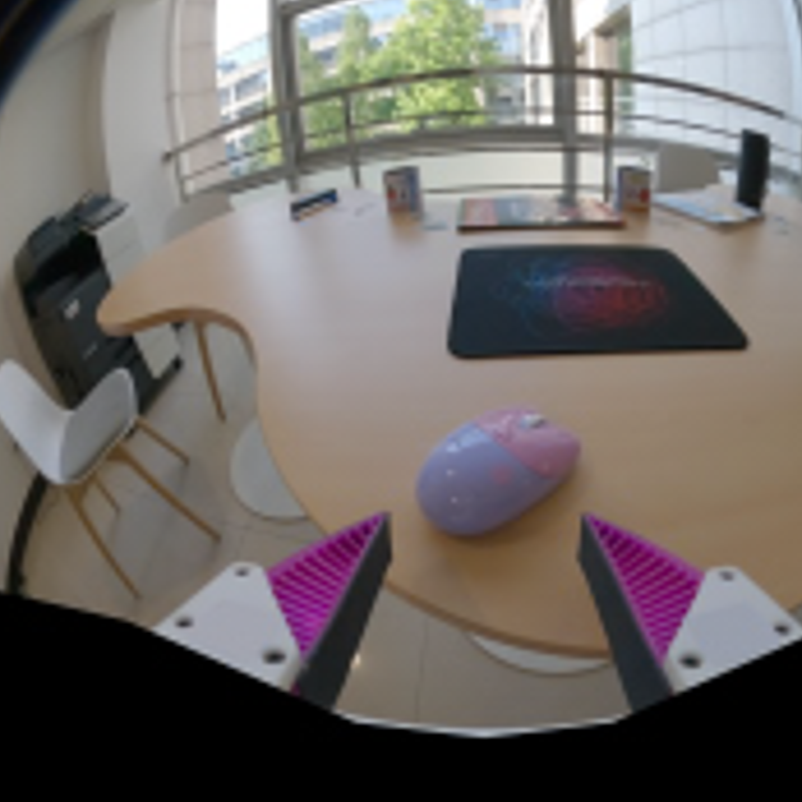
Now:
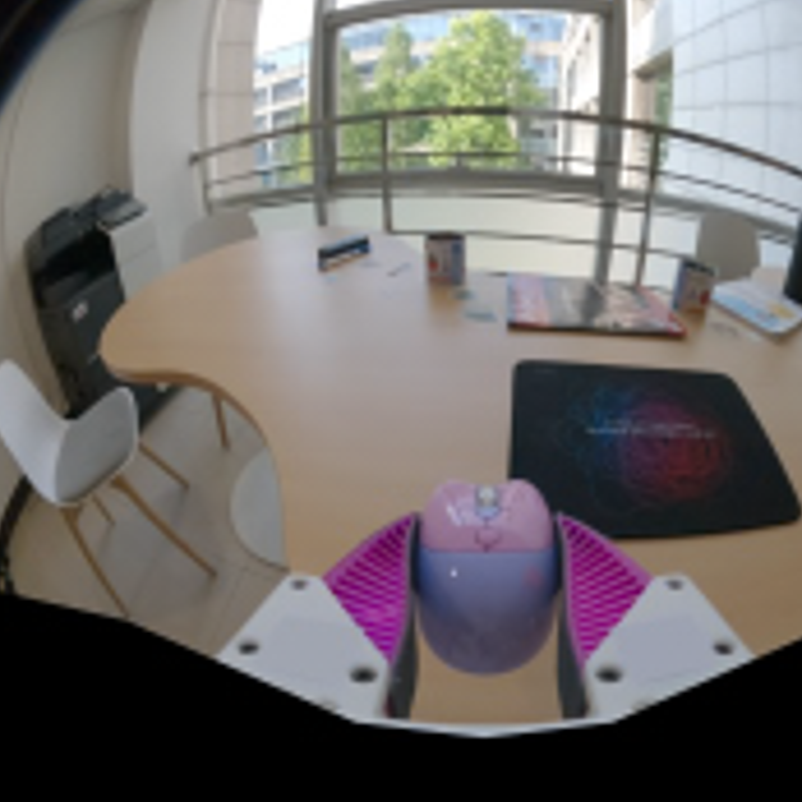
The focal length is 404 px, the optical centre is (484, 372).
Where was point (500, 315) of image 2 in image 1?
[451, 224]
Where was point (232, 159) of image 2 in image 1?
[203, 152]
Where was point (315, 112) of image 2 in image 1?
[279, 97]
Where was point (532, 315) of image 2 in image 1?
[480, 220]
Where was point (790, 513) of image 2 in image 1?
[734, 342]
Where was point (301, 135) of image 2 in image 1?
[269, 120]
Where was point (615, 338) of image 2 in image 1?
[558, 230]
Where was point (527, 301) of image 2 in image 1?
[477, 212]
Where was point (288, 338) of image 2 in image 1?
[265, 267]
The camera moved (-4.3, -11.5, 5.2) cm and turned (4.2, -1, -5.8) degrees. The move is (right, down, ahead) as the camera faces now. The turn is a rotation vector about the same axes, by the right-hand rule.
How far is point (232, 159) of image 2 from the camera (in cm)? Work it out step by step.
Match in image 1: (203, 152)
Lens distortion: too large to triangulate
Estimated depth: about 183.7 cm
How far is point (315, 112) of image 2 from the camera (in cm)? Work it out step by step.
Match in image 1: (279, 97)
Lens distortion: too large to triangulate
Estimated depth: about 166.3 cm
